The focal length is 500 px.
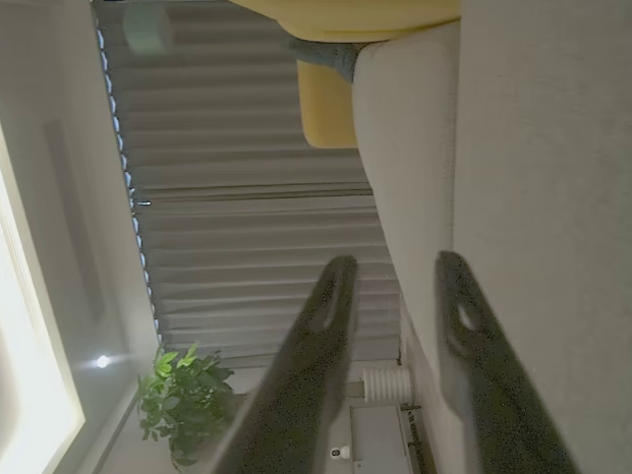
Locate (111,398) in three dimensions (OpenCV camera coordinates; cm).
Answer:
(-165.2, 131.9, 437.1)

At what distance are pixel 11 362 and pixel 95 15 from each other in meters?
2.411

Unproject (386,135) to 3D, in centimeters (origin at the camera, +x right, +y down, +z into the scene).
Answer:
(16.6, -24.0, 117.3)

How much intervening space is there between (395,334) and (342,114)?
2.314 metres

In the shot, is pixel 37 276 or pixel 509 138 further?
pixel 37 276

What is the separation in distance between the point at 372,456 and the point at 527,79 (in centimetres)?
311.6

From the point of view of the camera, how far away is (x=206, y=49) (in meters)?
3.773

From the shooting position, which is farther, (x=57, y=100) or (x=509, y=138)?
(x=57, y=100)

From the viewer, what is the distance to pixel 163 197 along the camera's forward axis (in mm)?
4173

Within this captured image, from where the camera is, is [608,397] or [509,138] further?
[509,138]

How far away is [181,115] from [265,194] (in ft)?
2.796

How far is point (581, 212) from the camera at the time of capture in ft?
0.641

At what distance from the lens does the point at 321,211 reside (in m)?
4.122

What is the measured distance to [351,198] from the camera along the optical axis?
13.281 ft

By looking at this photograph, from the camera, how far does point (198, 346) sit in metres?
4.626

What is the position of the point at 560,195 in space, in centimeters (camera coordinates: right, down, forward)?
(11.0, -1.9, 21.2)

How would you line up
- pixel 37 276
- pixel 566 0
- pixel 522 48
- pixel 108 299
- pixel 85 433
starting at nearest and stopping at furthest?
1. pixel 566 0
2. pixel 522 48
3. pixel 37 276
4. pixel 85 433
5. pixel 108 299

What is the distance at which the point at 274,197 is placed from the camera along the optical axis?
13.484ft

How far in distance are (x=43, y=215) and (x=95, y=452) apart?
175.6cm

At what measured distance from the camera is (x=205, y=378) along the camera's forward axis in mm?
3719

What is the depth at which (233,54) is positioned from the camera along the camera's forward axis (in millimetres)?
3773

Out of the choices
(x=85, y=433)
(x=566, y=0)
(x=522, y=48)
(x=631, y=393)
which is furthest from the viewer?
(x=85, y=433)

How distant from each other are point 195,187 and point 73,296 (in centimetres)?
116.9
